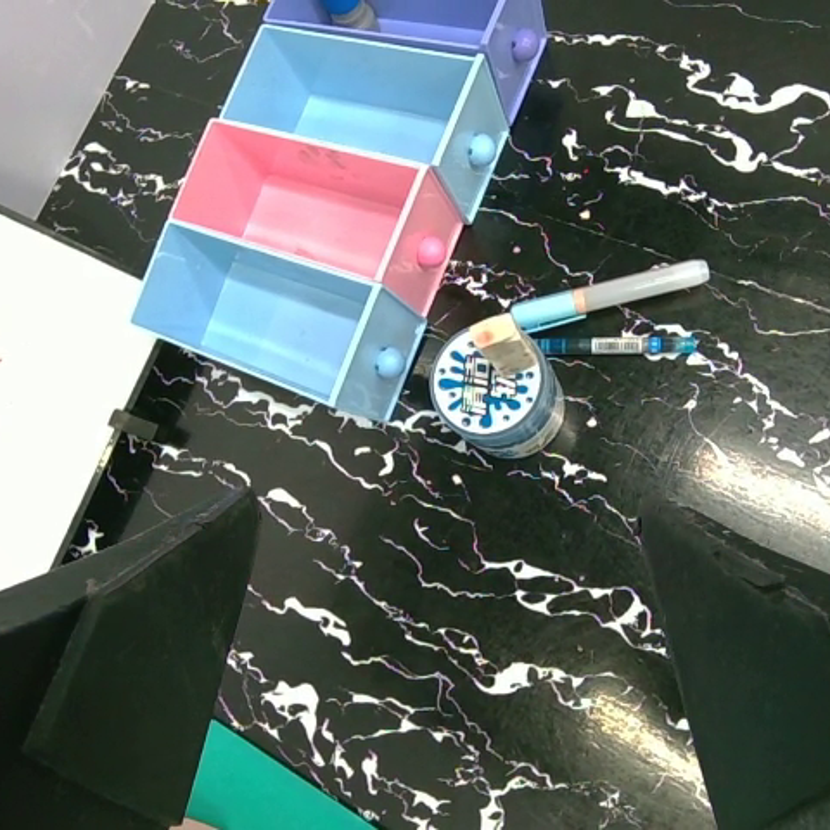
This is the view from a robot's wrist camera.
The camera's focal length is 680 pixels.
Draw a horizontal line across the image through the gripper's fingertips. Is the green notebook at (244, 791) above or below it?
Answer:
Below.
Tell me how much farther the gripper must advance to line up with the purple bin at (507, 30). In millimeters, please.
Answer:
367 millimeters.
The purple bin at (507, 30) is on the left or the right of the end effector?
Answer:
Right.
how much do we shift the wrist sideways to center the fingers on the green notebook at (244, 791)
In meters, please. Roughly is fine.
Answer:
0.13 meters left.
